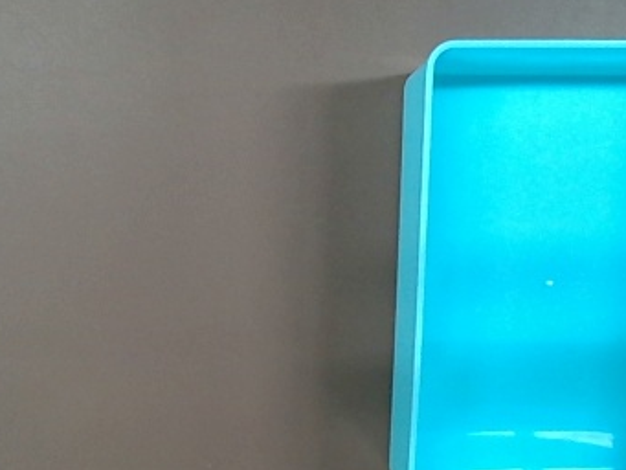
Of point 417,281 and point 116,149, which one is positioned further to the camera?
point 116,149

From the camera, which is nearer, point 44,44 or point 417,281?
point 417,281

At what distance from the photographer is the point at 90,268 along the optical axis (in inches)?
19.74

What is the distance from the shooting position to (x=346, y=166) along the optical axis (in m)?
0.51

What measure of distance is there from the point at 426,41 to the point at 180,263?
229 mm

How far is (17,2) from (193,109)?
13.5cm

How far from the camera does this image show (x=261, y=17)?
1.598ft

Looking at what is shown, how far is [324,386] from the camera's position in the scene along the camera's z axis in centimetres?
53.1

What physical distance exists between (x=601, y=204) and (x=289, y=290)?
23.1 centimetres

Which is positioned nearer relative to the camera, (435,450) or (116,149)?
(116,149)

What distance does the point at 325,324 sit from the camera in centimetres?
52.3

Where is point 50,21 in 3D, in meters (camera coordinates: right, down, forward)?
(-0.177, -0.143, 0.474)

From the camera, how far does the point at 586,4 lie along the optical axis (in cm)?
50.6

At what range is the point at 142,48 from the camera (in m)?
0.48

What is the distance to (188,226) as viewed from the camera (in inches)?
19.81

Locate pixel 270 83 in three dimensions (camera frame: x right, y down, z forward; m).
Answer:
(-0.030, -0.103, 0.494)

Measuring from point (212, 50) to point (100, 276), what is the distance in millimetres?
177

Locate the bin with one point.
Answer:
[406,305]
